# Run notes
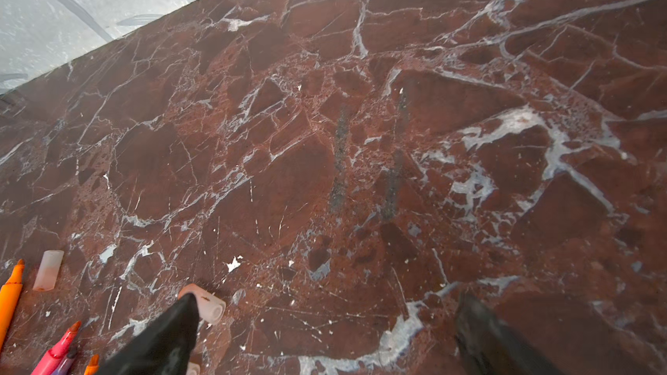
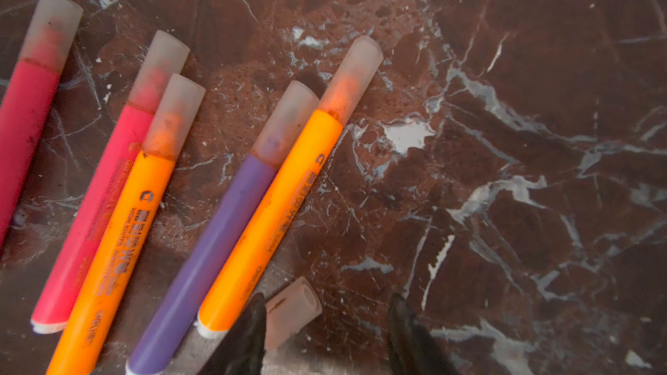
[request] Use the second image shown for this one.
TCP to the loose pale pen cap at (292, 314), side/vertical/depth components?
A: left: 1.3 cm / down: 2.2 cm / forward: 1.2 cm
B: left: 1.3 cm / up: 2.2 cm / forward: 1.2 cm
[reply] A
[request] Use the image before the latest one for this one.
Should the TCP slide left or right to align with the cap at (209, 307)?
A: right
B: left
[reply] B
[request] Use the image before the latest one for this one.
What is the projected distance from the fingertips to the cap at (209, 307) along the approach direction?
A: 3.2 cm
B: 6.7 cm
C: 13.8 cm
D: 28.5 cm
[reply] B
